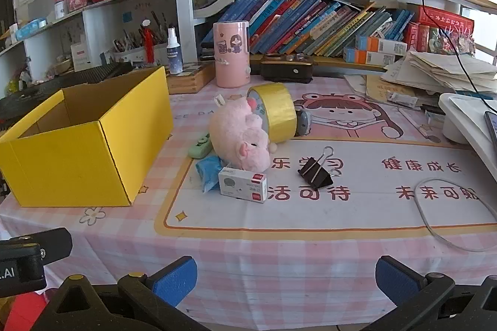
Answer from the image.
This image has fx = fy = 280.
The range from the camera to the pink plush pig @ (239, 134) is 33.0cm.
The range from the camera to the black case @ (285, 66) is 63.5cm.
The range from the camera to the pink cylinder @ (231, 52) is 57.4cm.
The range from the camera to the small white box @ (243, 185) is 30.8cm.
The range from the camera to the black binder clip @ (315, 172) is 34.0cm.
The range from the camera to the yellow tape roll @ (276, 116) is 36.4cm.
